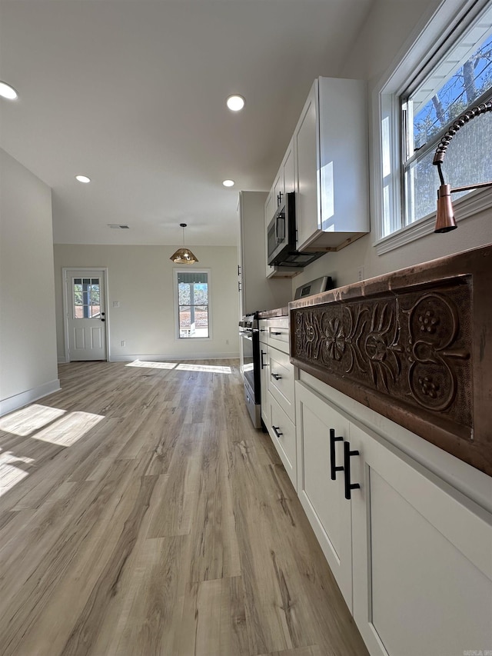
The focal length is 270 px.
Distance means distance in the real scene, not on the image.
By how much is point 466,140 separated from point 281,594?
1.70m

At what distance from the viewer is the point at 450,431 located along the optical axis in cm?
36

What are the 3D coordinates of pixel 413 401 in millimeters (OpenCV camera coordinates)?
(268, 117, 437)

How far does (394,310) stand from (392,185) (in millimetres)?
1248

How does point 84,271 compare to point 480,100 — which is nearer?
point 480,100

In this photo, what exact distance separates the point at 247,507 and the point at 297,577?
38 centimetres

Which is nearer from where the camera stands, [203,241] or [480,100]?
[480,100]

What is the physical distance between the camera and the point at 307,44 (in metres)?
1.76

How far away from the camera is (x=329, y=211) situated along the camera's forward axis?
4.93 feet

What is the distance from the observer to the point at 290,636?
0.75 metres

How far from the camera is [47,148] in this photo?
2879mm

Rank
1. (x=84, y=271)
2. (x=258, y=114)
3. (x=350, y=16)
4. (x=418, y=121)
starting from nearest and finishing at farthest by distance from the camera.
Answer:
(x=418, y=121)
(x=350, y=16)
(x=258, y=114)
(x=84, y=271)

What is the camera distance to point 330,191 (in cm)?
149

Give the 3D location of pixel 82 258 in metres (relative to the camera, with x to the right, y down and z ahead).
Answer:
(-3.64, -1.56, 6.08)

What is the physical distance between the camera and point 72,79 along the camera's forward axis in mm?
2037

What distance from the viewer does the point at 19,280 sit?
3010 millimetres

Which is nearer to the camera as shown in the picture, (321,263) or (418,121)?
(418,121)

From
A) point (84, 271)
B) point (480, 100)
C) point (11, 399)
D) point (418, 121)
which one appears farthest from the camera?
point (84, 271)

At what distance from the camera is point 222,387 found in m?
3.62

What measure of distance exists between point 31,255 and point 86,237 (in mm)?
2815

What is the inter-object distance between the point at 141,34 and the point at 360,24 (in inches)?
52.3

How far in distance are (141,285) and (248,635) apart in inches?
245

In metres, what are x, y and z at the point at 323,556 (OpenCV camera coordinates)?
(0.29, 0.85, 1.01)
